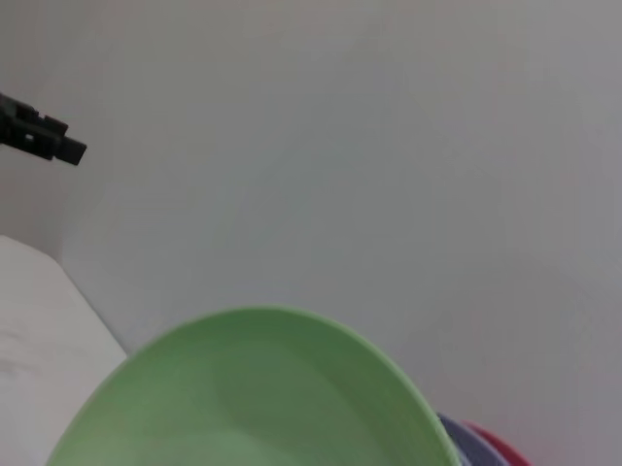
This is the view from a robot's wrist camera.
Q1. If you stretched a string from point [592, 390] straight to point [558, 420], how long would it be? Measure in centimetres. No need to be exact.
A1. 4 centimetres

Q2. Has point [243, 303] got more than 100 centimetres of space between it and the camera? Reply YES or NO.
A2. NO

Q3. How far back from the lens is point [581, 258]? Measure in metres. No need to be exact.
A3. 0.48 metres

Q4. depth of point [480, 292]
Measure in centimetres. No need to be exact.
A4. 52 centimetres

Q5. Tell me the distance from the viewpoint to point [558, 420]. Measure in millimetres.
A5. 465 millimetres

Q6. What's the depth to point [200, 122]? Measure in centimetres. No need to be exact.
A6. 77 centimetres

